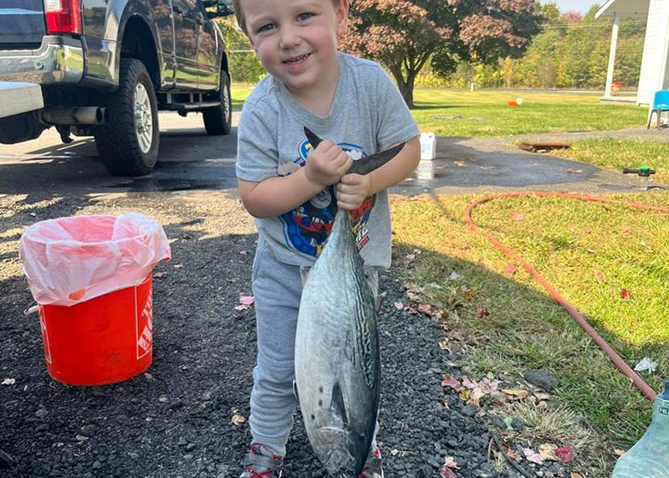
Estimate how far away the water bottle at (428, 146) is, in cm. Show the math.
Opposite edges: (427, 132), (427, 160)
Actual size ~ 38.5 cm
Size in pixels = 160 - 132 = 28 px
Focal length ~ 590 px
Distance from the camera = focal length * actual size / size in pixels = 590 * 38.5 / 28 = 811.2 cm
